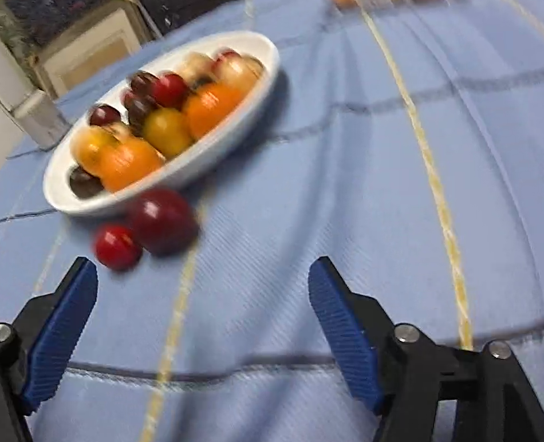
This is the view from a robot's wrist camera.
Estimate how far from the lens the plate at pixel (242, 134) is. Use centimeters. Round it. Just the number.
24
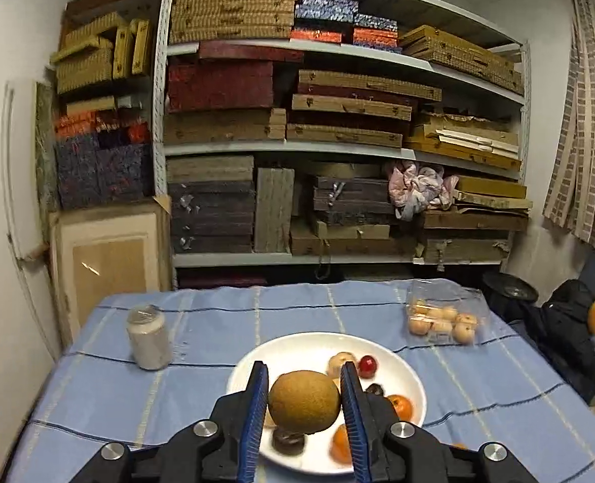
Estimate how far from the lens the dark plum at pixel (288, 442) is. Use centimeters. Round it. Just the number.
29
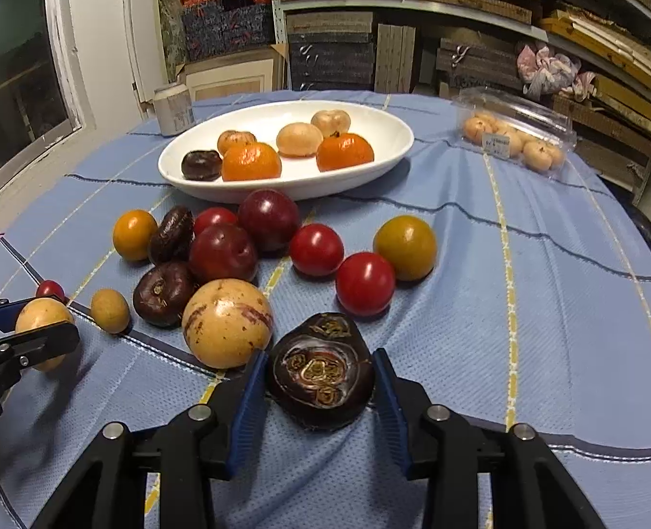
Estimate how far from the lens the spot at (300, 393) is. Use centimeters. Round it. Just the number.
10
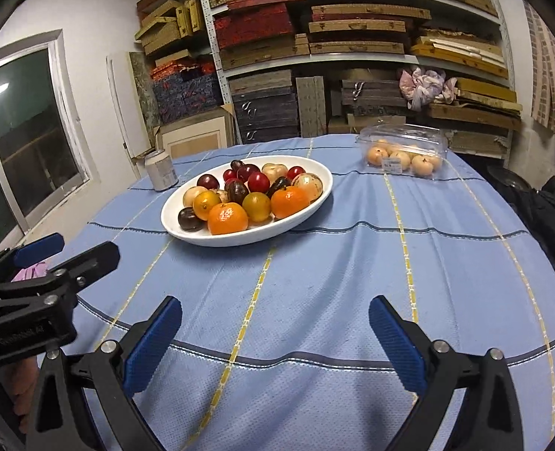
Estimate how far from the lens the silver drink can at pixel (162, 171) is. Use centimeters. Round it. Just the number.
47
